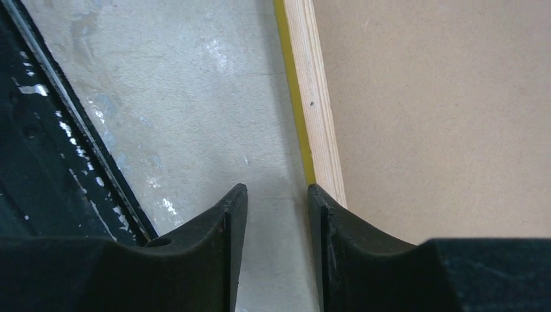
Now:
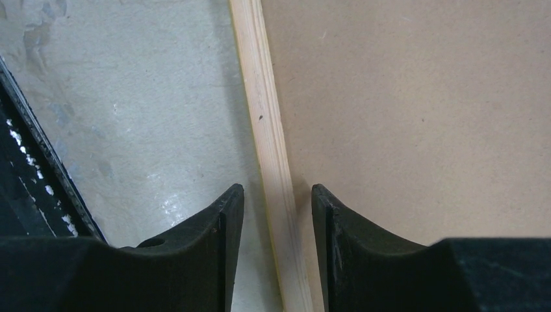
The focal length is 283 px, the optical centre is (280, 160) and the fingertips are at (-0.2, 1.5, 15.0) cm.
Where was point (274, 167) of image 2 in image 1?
[325, 151]
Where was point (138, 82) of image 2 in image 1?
[185, 71]
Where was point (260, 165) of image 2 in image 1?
[311, 150]
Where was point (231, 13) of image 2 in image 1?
[279, 1]
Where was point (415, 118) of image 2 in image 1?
[450, 103]
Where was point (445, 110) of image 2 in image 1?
[476, 95]
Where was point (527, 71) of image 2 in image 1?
out of view
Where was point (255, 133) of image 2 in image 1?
[306, 119]
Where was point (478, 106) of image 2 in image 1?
[506, 91]
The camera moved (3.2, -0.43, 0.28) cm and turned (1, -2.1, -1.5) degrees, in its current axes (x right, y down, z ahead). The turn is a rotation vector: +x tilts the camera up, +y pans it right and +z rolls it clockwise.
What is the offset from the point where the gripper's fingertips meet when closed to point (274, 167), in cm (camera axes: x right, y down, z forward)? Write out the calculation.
Match in image 1: (325, 151)
Lens distortion: small
With the camera's turn undone = (325, 151) rotated by (-1, 2.1, 1.5) degrees = (336, 157)
Disparity in x = 336 - 274 = 62 px
Pixels from centre = 336 - 280 = 56 px
Depth = (focal length * move right - pixels from centre * move ahead) / disparity = (283 * 3.2 - 56 * 0.28) / 62 = (905.6 - 15.68) / 62 = 889.92 / 62 = 14.4 cm
Right of the camera = (x - centre x) * depth / focal length = (274 - 280) * 14.4 / 283 = -0.3 cm
Down from the camera = (y - centre y) * depth / focal length = (167 - 160) * 14.4 / 283 = 0.4 cm
From the fingertips = (right, down, depth) - fingertips = (-0.3, 0.4, 14.4) - (-0.2, 1.5, 15.0) = (-0.1, -1.1, -0.6) cm
Between the fingers? maybe
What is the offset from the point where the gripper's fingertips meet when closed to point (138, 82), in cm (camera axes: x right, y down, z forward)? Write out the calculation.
Match in image 1: (185, 71)
Lens distortion: small
With the camera's turn undone = (185, 71) rotated by (-1, 2.1, 1.5) degrees = (199, 75)
Disparity in x = 199 - 138 = 61 px
Pixels from centre = 199 - 280 = -81 px
Depth = (focal length * move right - pixels from centre * move ahead) / disparity = (283 * 3.2 - (-81) * 0.28) / 61 = (905.6 - (-22.68)) / 61 = 928.28 / 61 = 15.2 cm
Right of the camera = (x - centre x) * depth / focal length = (138 - 280) * 15.2 / 283 = -7.6 cm
Down from the camera = (y - centre y) * depth / focal length = (82 - 160) * 15.2 / 283 = -4.2 cm
From the fingertips = (right, down, depth) - fingertips = (-7.6, -4.2, 15.2) - (-0.2, 1.5, 15.0) = (-7.4, -5.7, 0.2) cm
Between the fingers? no
